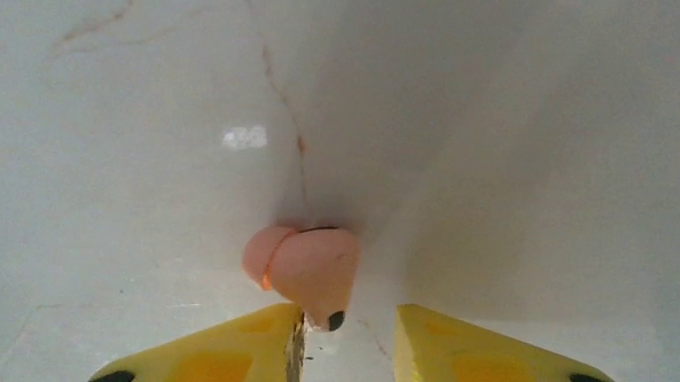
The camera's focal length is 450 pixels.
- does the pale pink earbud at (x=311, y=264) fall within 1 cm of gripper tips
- No
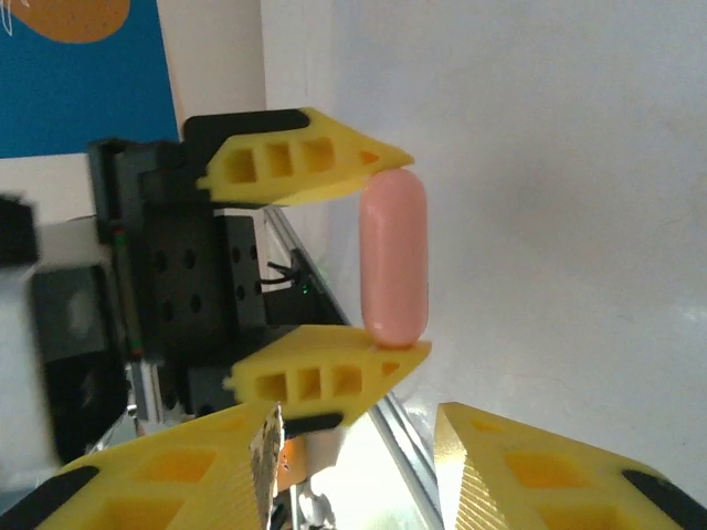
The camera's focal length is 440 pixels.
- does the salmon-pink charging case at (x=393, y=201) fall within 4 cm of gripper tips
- No
